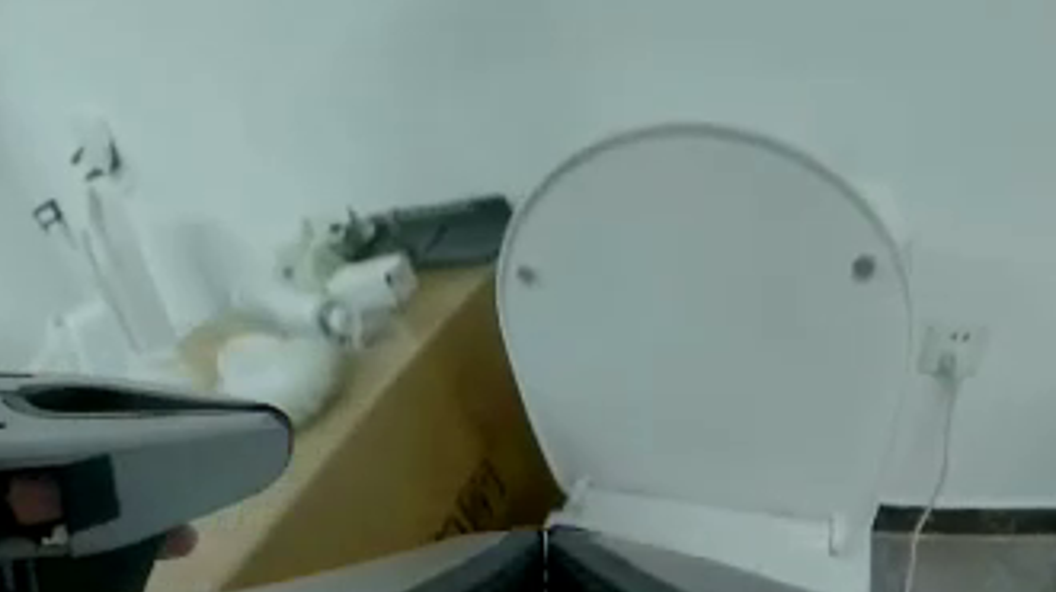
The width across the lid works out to 36 centimeters.
